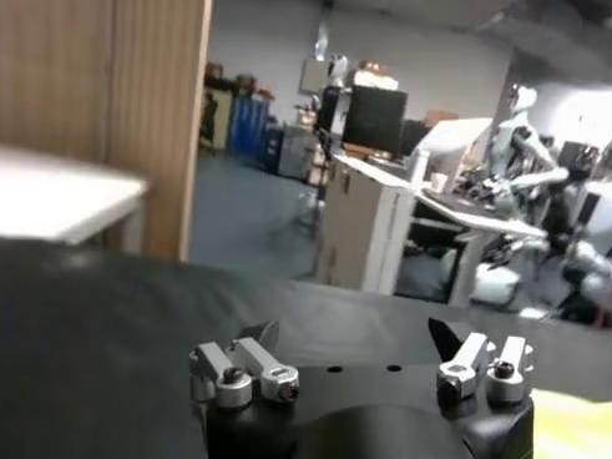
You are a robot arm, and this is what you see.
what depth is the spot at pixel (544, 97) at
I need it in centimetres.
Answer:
696.1 cm.
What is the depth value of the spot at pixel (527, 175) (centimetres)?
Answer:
255.2 cm.
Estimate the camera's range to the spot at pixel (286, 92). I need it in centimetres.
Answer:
720.5 cm.
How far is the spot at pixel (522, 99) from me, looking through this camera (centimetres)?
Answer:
270.4 cm.
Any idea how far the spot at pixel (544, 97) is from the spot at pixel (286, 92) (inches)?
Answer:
181.2 in.
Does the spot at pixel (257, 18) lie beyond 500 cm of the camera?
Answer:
Yes.
